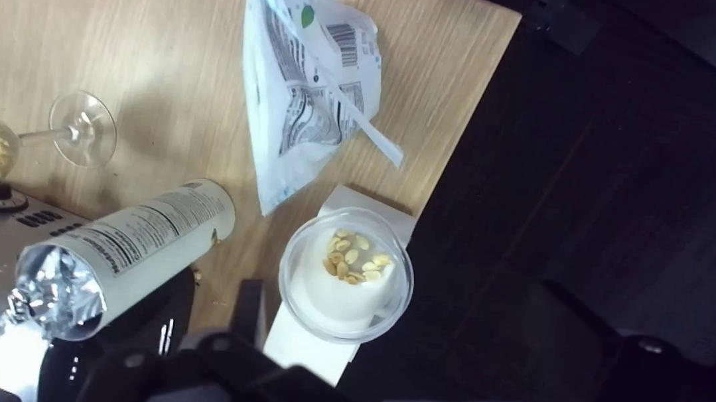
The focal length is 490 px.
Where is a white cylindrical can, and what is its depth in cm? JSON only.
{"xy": [139, 245], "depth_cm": 34.4}
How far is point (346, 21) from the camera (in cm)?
35.1
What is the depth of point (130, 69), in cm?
47.5
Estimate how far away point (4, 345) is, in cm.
35.9
